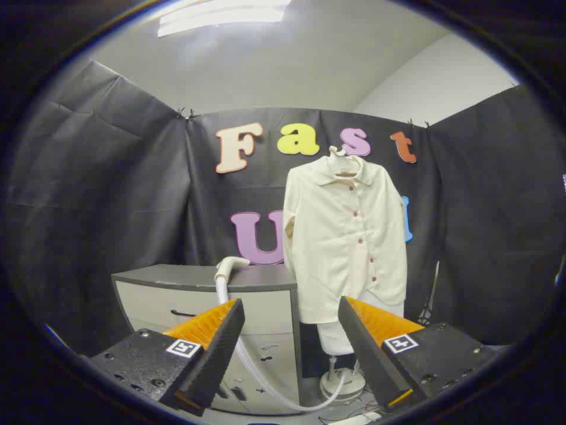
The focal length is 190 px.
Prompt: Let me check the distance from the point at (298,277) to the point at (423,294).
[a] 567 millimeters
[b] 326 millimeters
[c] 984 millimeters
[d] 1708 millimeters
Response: c

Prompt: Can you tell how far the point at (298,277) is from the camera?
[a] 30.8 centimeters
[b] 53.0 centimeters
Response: b

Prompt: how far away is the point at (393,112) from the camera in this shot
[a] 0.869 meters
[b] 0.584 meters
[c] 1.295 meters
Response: c

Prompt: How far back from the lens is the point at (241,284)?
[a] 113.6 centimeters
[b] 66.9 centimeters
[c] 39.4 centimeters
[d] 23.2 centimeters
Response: c

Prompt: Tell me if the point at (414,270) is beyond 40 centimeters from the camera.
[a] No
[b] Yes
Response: b

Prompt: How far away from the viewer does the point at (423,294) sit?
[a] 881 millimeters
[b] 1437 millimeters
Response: a

